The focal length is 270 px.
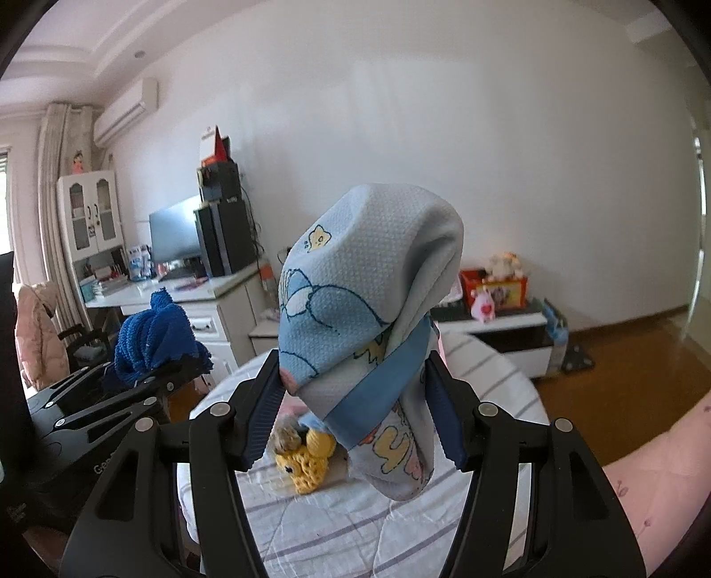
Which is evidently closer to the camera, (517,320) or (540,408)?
(540,408)

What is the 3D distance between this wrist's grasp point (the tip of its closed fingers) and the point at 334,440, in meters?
0.21

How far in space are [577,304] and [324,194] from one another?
5.747 ft

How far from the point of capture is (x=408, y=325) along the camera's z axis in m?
0.10

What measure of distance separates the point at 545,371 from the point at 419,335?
1510 mm

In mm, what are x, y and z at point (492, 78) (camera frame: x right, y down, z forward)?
(785, -1164, 1048)

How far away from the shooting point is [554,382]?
3.780 feet

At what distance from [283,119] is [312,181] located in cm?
42.0

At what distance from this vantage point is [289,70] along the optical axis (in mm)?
1204

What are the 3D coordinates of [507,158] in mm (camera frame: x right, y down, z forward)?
(839, -689, 1191)

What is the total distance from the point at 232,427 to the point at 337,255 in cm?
6.4

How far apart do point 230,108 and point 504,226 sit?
1.78m

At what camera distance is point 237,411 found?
0.239 ft

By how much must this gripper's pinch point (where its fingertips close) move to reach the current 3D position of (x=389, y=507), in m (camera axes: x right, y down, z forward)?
(0.039, 0.201, 0.095)

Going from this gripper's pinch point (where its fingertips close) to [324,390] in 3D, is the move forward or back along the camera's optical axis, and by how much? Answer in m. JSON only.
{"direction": "back", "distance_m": 0.036}

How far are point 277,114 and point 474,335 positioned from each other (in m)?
1.58

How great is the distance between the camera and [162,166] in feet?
4.98

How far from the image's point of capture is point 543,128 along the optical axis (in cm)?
107.9

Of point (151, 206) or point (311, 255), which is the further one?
point (151, 206)

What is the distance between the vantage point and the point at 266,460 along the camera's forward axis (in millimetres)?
300

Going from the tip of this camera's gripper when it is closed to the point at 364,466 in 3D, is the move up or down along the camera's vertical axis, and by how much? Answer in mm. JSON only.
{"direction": "down", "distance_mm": 33}

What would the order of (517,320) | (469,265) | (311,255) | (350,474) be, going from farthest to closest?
(469,265)
(517,320)
(350,474)
(311,255)

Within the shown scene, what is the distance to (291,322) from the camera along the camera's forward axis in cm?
9.7

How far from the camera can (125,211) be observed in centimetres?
169.4

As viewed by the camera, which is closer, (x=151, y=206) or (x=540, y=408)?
(x=540, y=408)

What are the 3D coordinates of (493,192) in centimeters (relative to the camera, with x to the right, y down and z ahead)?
(75.2, -50.4, 126.6)

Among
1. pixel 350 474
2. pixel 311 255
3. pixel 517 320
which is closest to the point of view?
pixel 311 255
